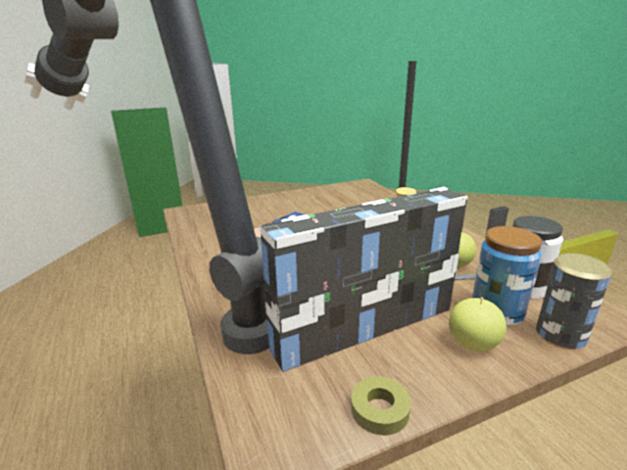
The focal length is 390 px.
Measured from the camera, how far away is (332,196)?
1157mm

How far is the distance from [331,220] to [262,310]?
17.0 centimetres

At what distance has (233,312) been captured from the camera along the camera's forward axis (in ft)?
1.809

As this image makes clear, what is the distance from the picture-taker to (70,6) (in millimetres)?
514

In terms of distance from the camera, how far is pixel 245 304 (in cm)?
53.5

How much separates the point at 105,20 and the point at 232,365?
1.681ft

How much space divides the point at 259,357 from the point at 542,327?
40.8cm

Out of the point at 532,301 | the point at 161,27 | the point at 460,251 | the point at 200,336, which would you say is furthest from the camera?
the point at 460,251

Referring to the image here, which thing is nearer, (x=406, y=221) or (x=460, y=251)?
(x=406, y=221)

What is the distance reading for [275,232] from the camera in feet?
1.492

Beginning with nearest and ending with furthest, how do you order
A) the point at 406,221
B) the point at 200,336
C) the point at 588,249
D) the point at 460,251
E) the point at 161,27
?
the point at 161,27 → the point at 406,221 → the point at 200,336 → the point at 460,251 → the point at 588,249

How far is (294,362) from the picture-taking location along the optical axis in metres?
0.524

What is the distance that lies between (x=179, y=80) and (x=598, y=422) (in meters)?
1.857

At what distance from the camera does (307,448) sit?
42.1cm

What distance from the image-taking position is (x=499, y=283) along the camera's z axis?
574 mm

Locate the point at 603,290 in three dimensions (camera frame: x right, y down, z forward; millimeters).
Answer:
(378, 72, 512)

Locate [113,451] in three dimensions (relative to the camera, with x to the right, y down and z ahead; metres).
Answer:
(-0.724, 0.784, 1.424)

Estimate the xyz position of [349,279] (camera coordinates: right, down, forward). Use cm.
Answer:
(4.7, 5.8, 51.3)

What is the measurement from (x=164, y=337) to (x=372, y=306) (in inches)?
67.81

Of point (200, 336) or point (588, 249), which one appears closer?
point (200, 336)

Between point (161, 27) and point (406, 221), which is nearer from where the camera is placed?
point (161, 27)

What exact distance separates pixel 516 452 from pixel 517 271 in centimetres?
118.8

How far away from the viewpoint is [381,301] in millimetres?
557
